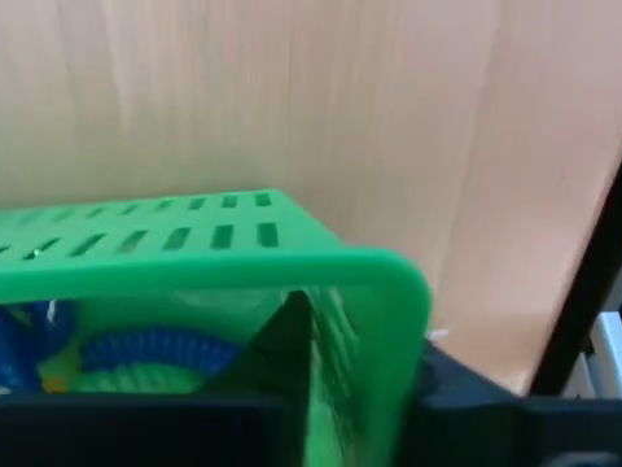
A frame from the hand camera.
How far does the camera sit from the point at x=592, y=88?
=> around 10.9 cm
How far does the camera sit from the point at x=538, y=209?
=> around 12.2 cm
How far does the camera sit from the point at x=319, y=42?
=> around 9.2 cm
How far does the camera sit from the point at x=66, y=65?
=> around 8.5 cm
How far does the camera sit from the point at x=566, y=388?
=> around 15.7 cm
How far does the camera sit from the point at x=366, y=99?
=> around 9.9 cm
